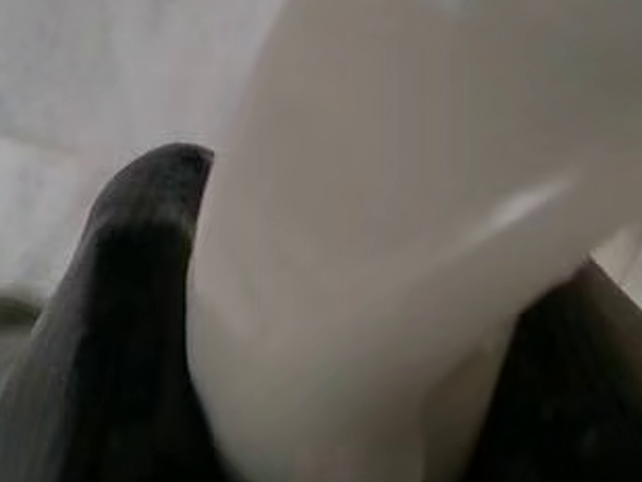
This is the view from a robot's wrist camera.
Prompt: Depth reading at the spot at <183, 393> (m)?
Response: 0.061m from the camera.

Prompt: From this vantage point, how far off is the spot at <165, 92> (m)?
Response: Somewhere near 0.614m.

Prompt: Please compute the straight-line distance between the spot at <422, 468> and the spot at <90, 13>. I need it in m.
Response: About 0.599m.

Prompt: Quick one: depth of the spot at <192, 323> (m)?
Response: Close to 0.064m.

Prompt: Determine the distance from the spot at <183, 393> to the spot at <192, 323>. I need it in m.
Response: Around 0.006m.

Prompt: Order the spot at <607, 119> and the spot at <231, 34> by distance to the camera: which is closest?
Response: Looks like the spot at <607, 119>.

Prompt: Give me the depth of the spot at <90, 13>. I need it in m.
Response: Approximately 0.605m.

